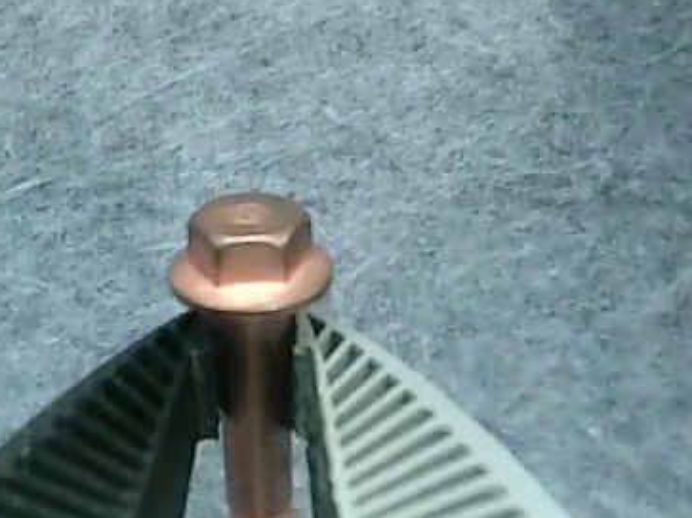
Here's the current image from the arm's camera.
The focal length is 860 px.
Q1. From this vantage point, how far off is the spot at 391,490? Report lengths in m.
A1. 0.094 metres

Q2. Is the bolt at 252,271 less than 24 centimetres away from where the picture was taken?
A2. Yes

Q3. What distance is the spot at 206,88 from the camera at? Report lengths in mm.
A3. 170 millimetres

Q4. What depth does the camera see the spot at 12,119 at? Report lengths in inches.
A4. 6.6 inches

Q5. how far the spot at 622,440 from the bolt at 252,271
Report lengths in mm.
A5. 85 millimetres

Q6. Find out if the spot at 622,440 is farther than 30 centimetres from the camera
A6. No

